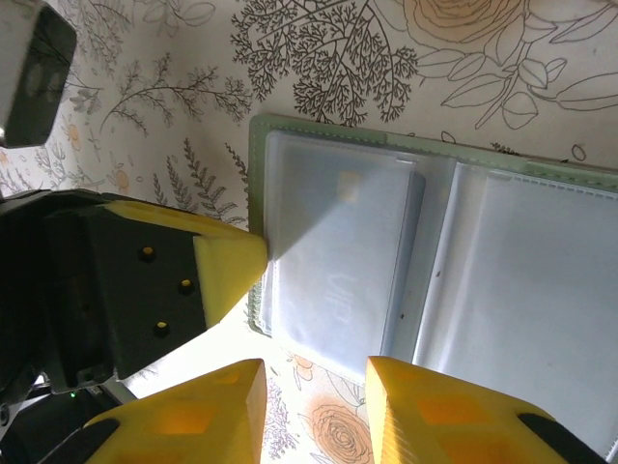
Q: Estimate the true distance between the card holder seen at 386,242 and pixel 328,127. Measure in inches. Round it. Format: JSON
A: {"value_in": 2}
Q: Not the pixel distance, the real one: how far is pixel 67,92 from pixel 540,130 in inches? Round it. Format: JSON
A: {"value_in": 11}
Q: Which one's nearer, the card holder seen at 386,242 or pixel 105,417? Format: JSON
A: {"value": "pixel 105,417"}
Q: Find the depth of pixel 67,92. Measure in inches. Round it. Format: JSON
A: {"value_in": 10}
